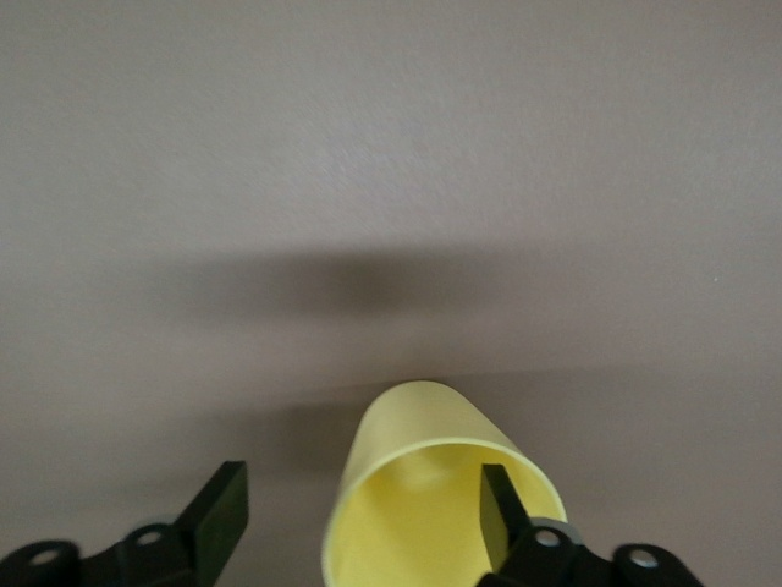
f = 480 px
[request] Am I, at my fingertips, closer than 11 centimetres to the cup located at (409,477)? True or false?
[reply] True
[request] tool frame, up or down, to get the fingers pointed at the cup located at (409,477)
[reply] Down
